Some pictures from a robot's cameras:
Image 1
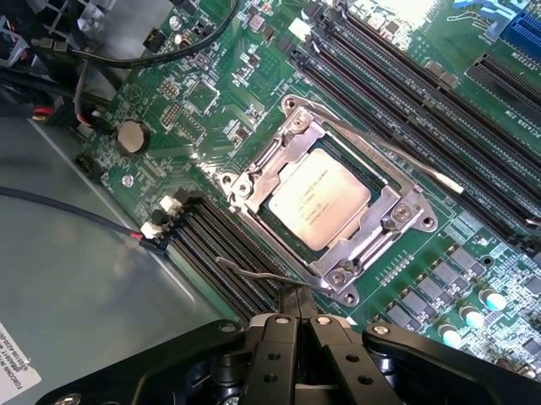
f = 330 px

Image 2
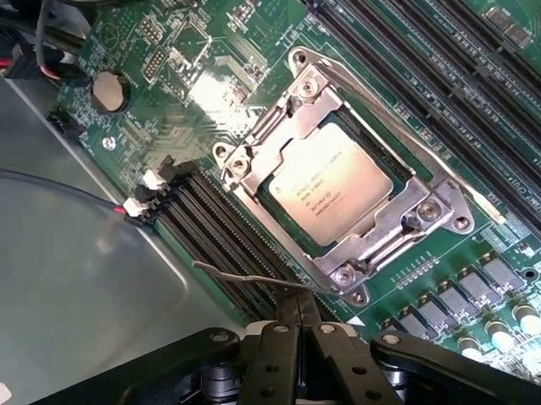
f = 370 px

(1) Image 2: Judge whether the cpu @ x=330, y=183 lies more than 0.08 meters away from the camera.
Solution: Yes
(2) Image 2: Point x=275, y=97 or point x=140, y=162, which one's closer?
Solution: Point x=275, y=97
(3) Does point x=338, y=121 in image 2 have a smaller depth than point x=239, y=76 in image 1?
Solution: Yes
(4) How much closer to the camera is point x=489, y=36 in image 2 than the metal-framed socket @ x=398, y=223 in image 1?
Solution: 0.033 meters
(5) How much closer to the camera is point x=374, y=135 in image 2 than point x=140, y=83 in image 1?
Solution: 0.061 meters
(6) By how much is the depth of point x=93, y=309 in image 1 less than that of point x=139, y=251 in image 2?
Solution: 0.047 meters
